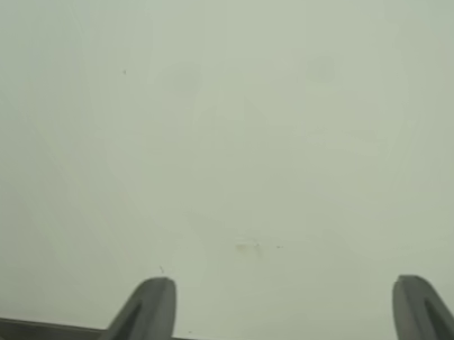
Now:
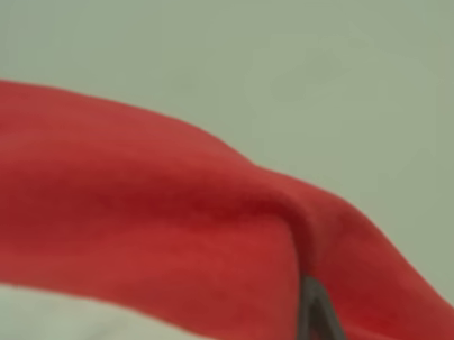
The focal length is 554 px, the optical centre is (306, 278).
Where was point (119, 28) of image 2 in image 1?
out of view
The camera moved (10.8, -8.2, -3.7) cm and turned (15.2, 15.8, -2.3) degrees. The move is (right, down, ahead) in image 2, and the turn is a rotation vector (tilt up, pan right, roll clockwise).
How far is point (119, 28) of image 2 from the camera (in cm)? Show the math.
In image 1: out of view, so can't triangulate
Depth by eye ≈ 48.8 cm
